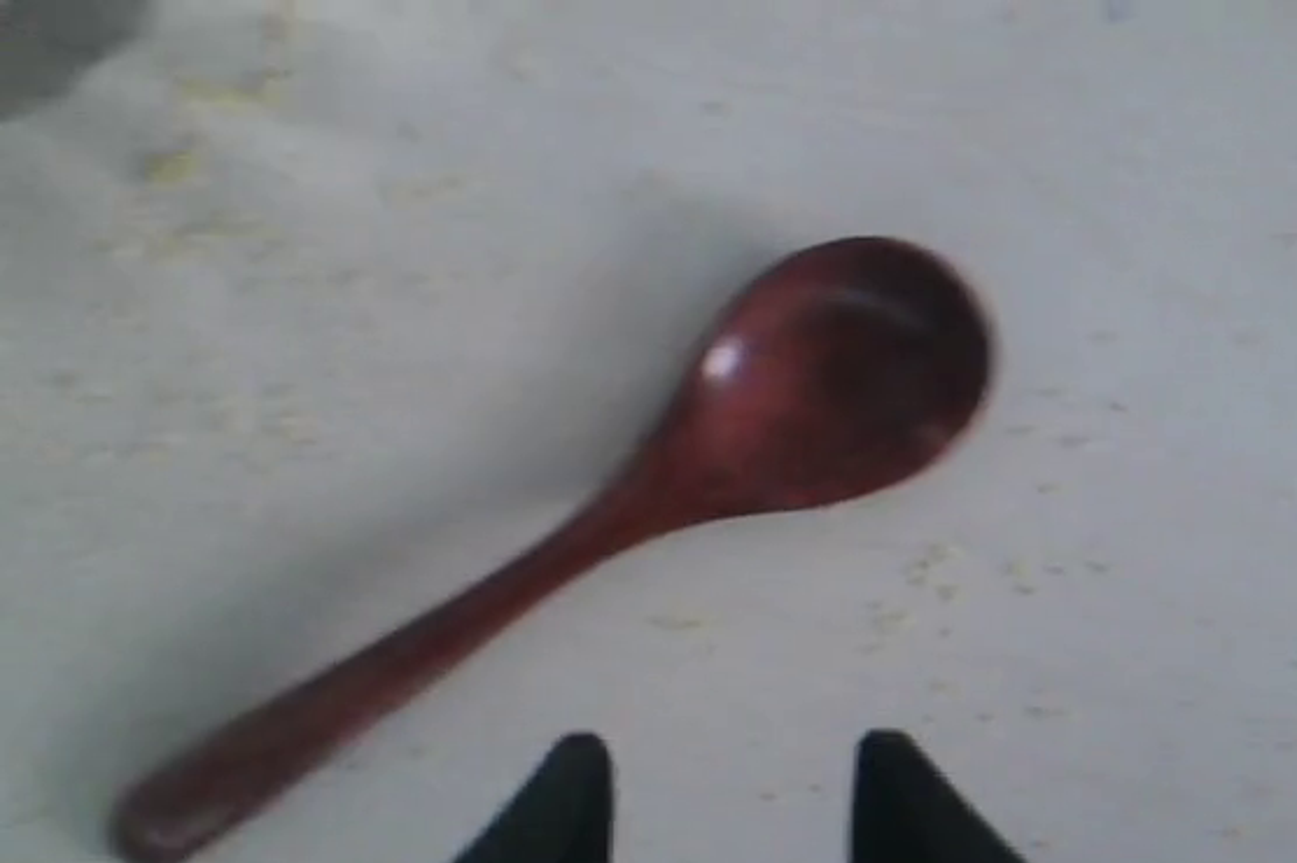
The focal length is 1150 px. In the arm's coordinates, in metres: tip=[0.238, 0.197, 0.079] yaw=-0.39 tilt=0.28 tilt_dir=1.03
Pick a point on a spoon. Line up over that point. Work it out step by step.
Spoon: at (843, 372)
Where the gripper would land: (707, 647)
Gap right in the image ~ 0.022 m
Gap up in the image ~ 0.049 m
Image right, in the arm's axes = (cos(yaw), sin(yaw)) = (cos(-0.39), sin(-0.39)) = (0.925, -0.380)
Image up, in the arm's axes = (-sin(yaw), cos(yaw)) = (0.380, 0.925)
Move = gap right * image right + gap up * image up = 0.022 * (0.925, -0.380) + 0.049 * (0.380, 0.925) = (0.039, 0.037) m
New position = tip + move = (0.238, 0.197) + (0.039, 0.037) = (0.277, 0.234) m
Distance to move = sqrt(0.039**2 + 0.037**2) = 0.054 m
Lined up before moving (within 0.02 m)? 0.054 >= 0.02, so no
